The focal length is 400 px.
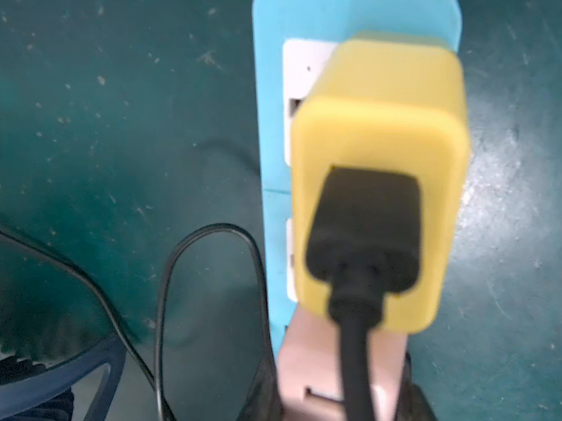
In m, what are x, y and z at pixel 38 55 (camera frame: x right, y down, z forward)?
(-0.085, -0.052, 0.147)

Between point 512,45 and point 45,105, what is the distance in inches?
6.48

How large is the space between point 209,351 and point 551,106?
185 mm

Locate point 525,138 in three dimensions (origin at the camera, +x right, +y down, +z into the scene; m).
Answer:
(0.082, -0.023, 0.123)

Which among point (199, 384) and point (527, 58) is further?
point (199, 384)

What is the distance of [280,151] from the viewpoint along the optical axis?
110 mm

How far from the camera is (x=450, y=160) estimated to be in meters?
0.060

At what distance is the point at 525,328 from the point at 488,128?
0.091m

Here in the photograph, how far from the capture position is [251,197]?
0.159 m

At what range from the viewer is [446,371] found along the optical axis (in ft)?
0.618

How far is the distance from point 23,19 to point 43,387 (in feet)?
0.411

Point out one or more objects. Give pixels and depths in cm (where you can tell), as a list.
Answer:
- yellow adapter [381, 134]: 6.1 cm
- pink plug adapter [302, 377]

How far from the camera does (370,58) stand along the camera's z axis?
0.237ft

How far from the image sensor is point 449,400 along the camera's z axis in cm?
19.9

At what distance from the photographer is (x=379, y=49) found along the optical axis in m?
0.076

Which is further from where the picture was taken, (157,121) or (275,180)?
(157,121)

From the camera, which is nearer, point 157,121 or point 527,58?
point 527,58

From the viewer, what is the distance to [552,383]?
0.585 feet
